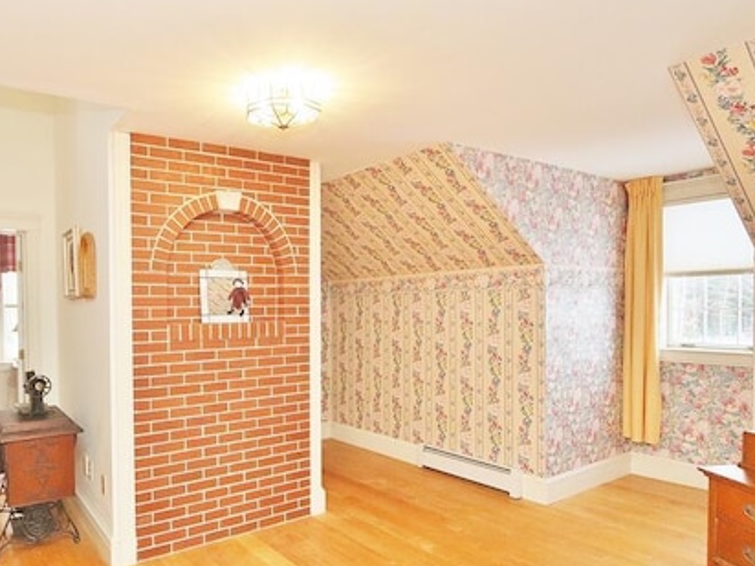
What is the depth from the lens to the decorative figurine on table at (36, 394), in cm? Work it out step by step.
Edges: (39, 374), (32, 418)
Actual span across the view ≈ 26.7 cm
Apparent span = √((39 - 32)² + (418 - 374)²) = 45 px
Focal length ≈ 560 px
Distance from the camera = focal length · actual span / apparent span = 560 · 26.7 / 45 = 332.3 cm
